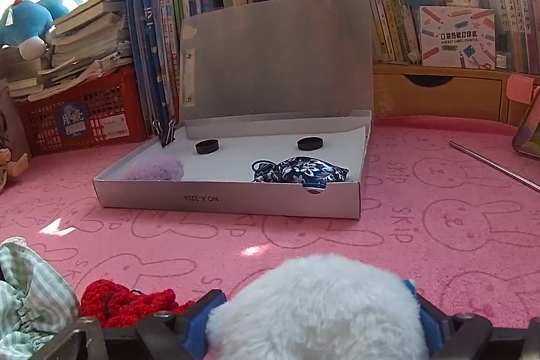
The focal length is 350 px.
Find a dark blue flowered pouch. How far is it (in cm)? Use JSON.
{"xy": [300, 171], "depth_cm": 31.0}
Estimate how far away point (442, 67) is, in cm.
47.6
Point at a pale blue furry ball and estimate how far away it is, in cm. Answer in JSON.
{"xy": [317, 327], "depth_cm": 9.6}
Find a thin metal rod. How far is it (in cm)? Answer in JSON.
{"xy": [528, 183], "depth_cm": 32.9}
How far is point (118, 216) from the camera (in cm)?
33.7
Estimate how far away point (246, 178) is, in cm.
38.7
